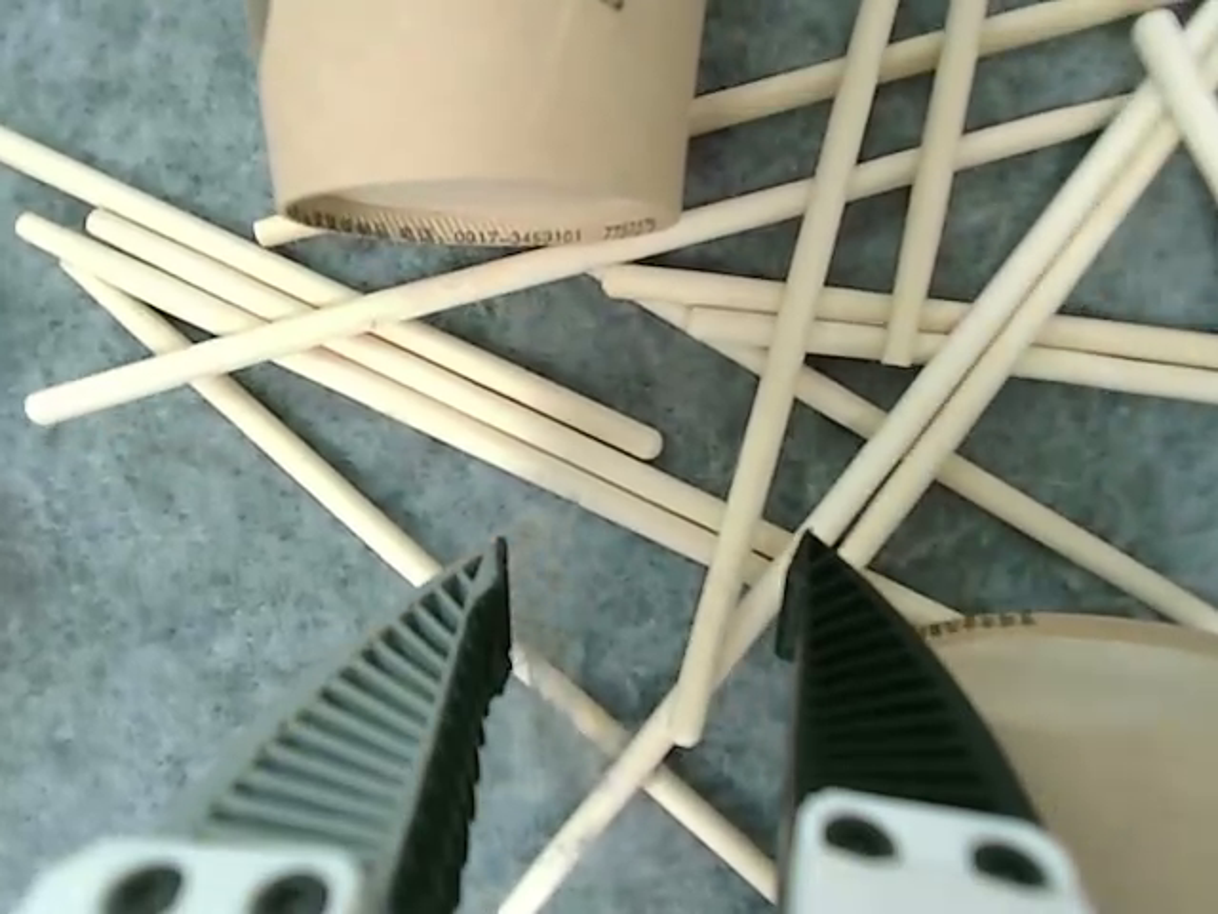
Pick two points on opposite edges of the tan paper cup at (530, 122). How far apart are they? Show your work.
True size ≈ 4.7 cm
Edges: (265, 122), (687, 122)
Size in pixels = 687 - 265 = 422 px
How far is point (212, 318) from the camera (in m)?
0.135
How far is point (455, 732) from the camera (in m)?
0.098
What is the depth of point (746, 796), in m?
0.149
